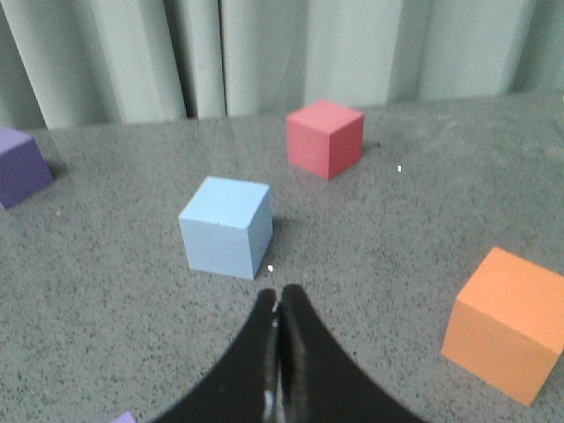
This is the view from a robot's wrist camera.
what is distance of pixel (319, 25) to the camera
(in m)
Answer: Looks like 0.582 m.
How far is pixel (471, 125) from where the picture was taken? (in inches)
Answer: Estimated at 22.0 in.
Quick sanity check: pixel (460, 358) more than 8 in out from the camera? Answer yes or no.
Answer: yes
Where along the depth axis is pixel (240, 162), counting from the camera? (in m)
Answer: About 0.519 m from the camera.
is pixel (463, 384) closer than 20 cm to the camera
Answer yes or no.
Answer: no
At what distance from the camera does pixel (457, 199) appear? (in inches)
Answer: I'd say 17.4 in.
